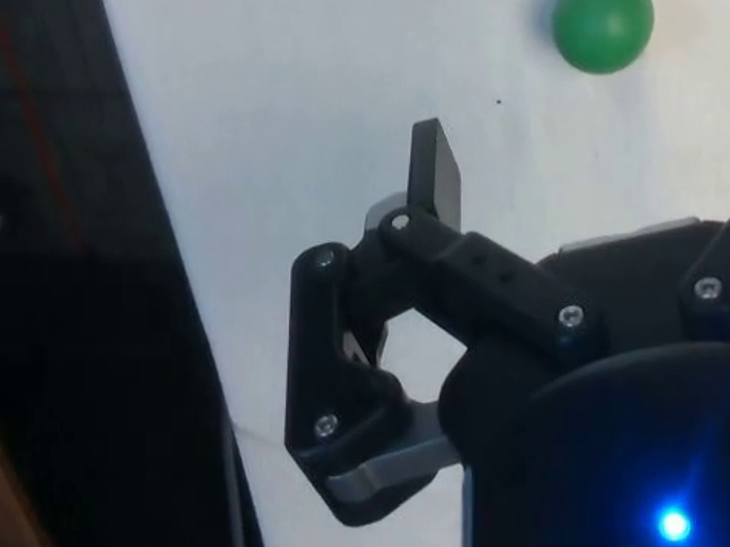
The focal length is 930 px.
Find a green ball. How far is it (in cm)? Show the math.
Pixel: (604, 9)
Edge pixels: (557, 5), (649, 35)
Size in pixels = √((649 - 557)² + (35 - 5)²) = 97 px
Physical size ≈ 4.0 cm
Depth = focal length · physical size / size in pixels = 930 · 4.0 / 97 = 38.4 cm
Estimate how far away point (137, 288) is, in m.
1.555
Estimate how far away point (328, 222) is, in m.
0.502
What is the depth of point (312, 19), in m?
0.429
